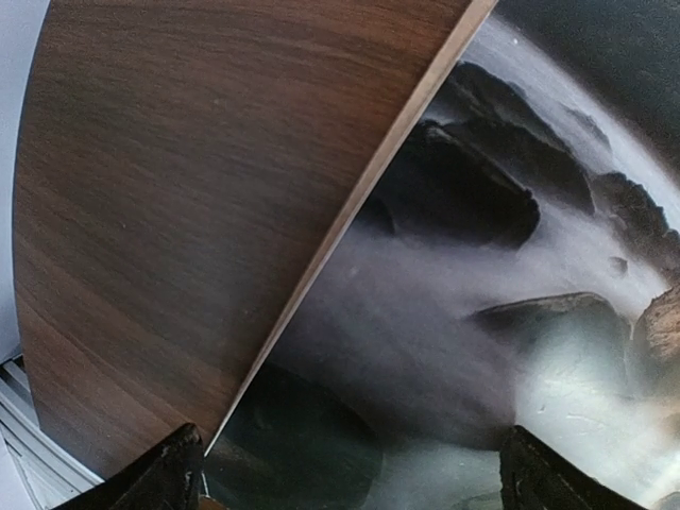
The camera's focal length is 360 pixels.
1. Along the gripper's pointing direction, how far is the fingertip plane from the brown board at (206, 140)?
Roughly 2.7 cm ahead of the tips.
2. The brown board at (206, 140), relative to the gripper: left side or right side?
Left for the brown board at (206, 140).
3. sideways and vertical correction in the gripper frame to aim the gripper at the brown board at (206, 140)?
Move 3.9 cm to the left and 8.1 cm up.
